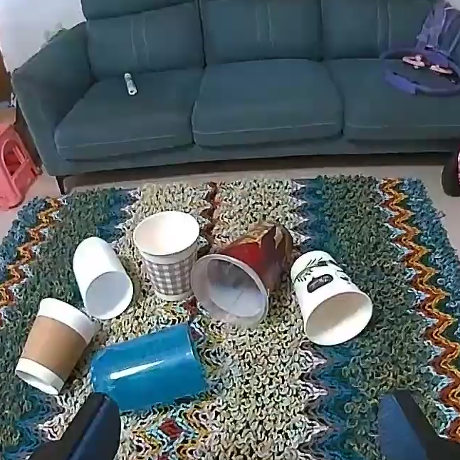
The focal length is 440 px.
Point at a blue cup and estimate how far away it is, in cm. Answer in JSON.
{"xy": [155, 369], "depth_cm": 37.9}
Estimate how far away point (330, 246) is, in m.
0.554
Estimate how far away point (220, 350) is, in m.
0.453
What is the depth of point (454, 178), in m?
1.561
